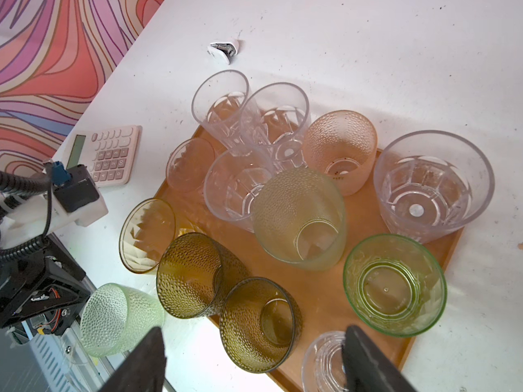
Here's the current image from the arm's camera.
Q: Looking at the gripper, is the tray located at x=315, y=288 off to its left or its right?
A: right
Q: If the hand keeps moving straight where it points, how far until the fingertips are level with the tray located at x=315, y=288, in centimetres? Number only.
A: 16.4
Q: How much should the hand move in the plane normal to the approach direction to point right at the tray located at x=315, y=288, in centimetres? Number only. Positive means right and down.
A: 7.9, 15.1
